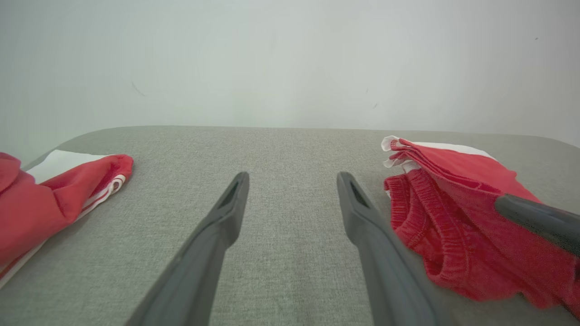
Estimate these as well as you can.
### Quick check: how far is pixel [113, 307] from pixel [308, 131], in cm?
Somewhere around 31cm.

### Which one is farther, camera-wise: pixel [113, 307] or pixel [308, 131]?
Pixel [308, 131] is more distant.

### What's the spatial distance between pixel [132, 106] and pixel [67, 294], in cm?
It comes to 47cm.

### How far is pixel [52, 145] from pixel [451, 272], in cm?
Estimated: 81cm.

